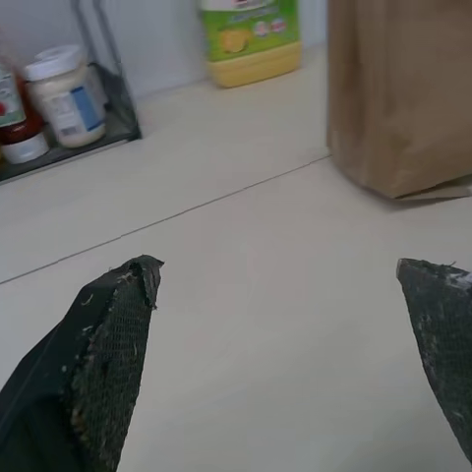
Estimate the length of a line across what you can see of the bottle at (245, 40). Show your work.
True size ~ 14.3 cm
Endpoints: (207, 44), (299, 35)
Size in pixels = sqrt((299 - 207)**2 + (44 - 35)**2) = 92 px
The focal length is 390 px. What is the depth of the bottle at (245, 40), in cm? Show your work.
Depth = focal length * true size / size in pixels = 390 * 14.3 / 92 = 60.6 cm
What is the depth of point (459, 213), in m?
0.251
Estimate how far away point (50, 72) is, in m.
0.438
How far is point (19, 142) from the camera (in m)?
0.474
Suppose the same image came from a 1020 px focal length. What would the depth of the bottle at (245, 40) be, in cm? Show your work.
Depth = focal length * true size / size in pixels = 1020 * 14.3 / 92 = 158.5 cm
